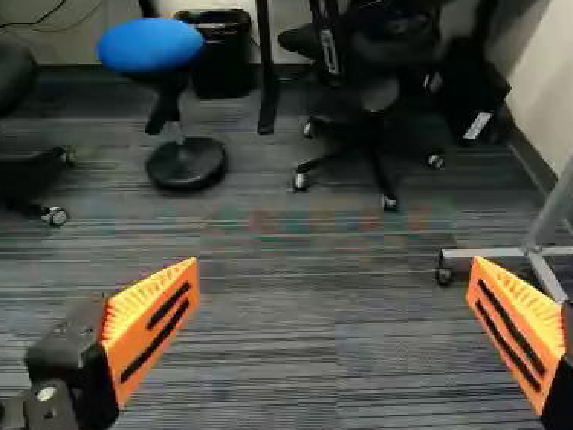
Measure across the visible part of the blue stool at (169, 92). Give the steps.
Physical span ~ 60.9 cm
Opposite edges: (139, 19), (208, 185)
Span in pixels = sqrt((208 - 139)**2 + (185 - 19)**2) = 180 px
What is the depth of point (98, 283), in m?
1.138
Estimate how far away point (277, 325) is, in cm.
104.1
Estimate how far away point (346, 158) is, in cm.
164.0
